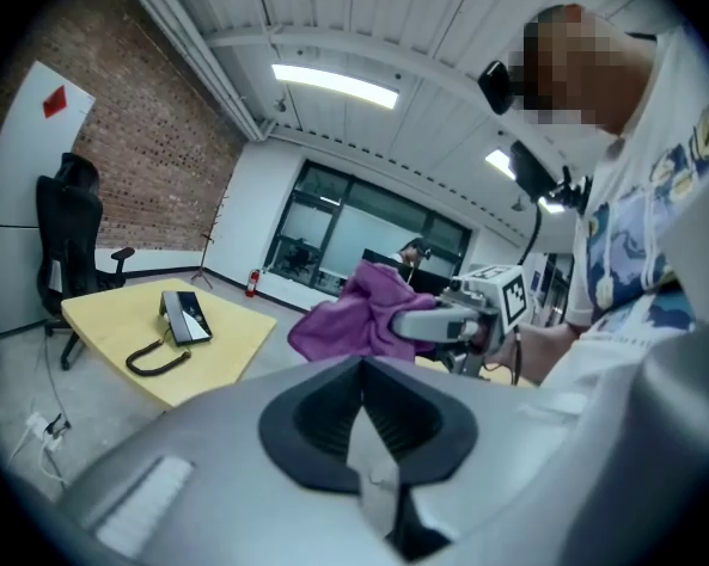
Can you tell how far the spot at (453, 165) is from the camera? Approximately 2.03 meters.
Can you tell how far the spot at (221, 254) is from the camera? Approximately 2.66 meters.
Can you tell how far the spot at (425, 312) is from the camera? Approximately 0.18 meters.
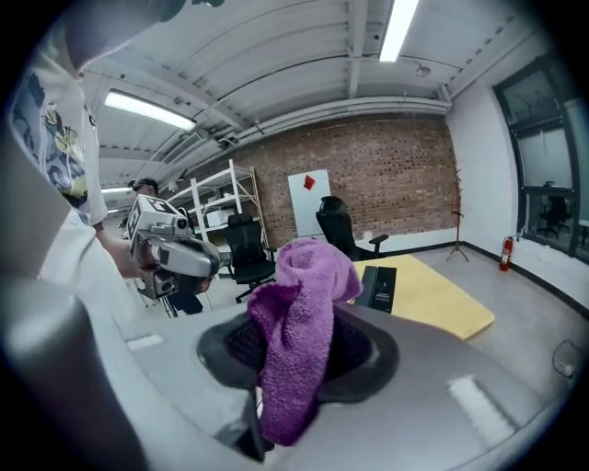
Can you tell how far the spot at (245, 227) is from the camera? Approximately 1.81 meters.
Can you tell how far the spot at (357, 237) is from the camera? Approximately 2.28 meters.
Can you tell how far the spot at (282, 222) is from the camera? Approximately 2.54 meters.
